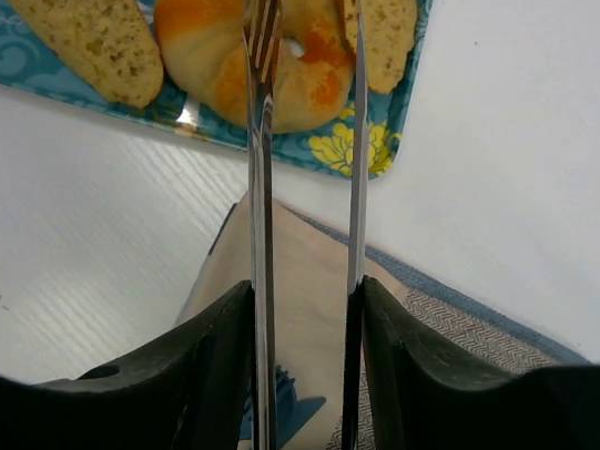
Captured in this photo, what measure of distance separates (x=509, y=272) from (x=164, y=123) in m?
0.23

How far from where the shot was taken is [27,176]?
244mm

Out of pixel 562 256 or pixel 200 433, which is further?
pixel 562 256

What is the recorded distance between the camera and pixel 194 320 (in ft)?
0.34

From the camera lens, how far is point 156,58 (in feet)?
0.72

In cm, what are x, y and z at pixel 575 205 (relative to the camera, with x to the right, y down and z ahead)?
(18.1, -1.3, 27.8)

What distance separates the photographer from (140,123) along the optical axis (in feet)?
0.83

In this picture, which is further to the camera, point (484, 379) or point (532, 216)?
point (532, 216)

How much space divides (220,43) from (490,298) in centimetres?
21.2

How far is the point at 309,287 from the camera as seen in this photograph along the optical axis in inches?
9.61

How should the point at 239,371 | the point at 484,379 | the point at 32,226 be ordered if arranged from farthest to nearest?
1. the point at 32,226
2. the point at 239,371
3. the point at 484,379

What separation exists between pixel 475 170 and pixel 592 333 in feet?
0.43

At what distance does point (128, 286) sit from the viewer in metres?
0.24

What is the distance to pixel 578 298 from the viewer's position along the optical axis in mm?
273

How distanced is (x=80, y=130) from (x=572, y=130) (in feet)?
1.00

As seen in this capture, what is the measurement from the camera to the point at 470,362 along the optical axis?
75 mm

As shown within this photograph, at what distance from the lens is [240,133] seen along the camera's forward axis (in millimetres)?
253

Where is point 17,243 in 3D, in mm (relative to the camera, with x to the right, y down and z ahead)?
(-151, 10, 241)

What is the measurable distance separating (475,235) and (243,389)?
20.2 cm

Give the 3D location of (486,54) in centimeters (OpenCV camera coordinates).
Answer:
(12.2, -11.1, 27.9)

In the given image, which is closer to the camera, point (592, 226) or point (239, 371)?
point (239, 371)

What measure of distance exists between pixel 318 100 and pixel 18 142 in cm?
16.5

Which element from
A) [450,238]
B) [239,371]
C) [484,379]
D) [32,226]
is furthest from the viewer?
[450,238]
